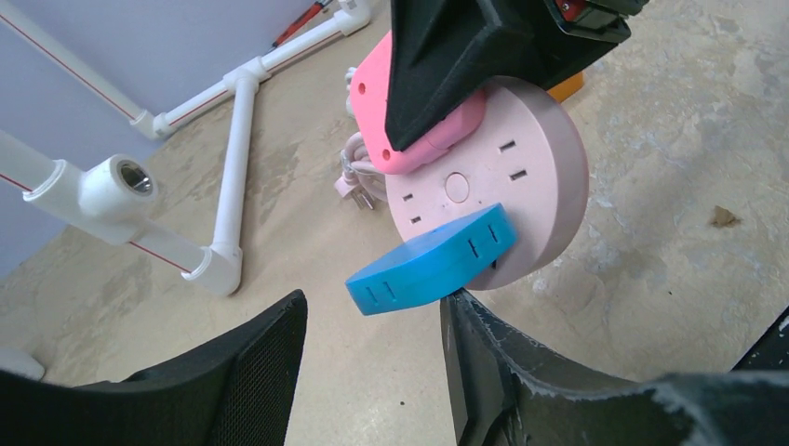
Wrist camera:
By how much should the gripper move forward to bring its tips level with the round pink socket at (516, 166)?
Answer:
0.042m.
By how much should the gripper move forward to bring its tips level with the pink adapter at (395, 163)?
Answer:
0.067m.
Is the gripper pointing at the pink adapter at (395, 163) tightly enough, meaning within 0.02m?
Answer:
Yes.
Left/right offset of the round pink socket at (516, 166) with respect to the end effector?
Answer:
Right by 0.054m.
